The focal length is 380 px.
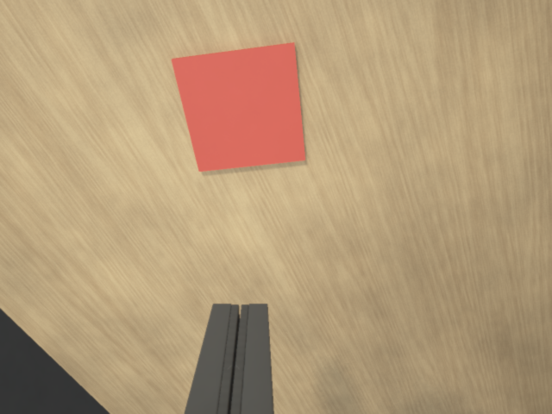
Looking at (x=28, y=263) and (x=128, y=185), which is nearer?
(x=128, y=185)

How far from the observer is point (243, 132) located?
203 millimetres

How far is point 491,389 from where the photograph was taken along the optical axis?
0.310 metres

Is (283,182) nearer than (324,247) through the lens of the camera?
Yes

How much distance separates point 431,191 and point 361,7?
107 millimetres

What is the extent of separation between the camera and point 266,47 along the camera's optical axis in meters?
0.182

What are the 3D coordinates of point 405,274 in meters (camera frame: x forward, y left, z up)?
(0.253, -0.086, -0.045)

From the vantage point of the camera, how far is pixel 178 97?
0.651ft

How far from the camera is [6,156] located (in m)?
0.217

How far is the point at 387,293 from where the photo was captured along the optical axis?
0.859ft

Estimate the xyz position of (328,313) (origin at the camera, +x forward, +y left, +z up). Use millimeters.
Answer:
(272, -37, -76)

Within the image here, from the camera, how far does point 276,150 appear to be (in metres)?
0.208

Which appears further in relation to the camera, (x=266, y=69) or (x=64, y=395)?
(x=64, y=395)

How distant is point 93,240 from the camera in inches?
9.64

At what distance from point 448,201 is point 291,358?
0.167 m

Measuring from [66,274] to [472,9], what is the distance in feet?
0.924

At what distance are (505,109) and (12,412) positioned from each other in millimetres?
689
